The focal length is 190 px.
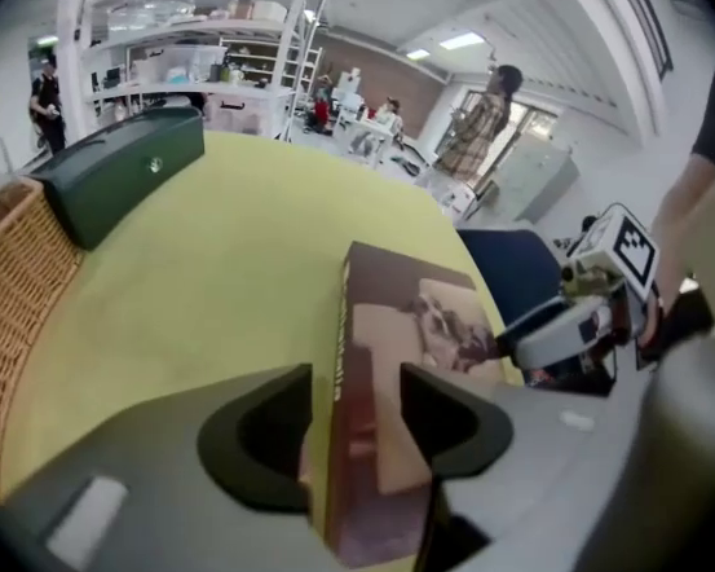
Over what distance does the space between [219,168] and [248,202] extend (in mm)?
107

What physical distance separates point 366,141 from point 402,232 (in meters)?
3.905

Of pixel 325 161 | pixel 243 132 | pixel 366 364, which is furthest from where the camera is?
pixel 243 132

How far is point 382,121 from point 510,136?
2.633 metres

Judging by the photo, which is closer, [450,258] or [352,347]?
[352,347]

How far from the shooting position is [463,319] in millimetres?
181

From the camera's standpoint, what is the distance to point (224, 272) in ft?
0.501

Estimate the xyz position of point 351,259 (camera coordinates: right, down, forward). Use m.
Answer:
(-0.006, -0.024, 0.175)

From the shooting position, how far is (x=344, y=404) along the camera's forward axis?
107 millimetres

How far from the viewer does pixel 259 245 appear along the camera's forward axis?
0.599ft

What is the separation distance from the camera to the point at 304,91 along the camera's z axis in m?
3.681

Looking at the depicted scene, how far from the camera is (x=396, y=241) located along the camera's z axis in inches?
10.83

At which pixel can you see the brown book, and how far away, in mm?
(387,321), 150 mm

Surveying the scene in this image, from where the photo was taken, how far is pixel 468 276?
224 mm

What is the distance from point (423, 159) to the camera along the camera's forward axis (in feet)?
16.069

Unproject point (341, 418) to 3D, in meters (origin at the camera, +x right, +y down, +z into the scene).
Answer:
(-0.008, 0.077, 0.103)

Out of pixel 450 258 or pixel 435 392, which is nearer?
pixel 435 392

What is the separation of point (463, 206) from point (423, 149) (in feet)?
10.374
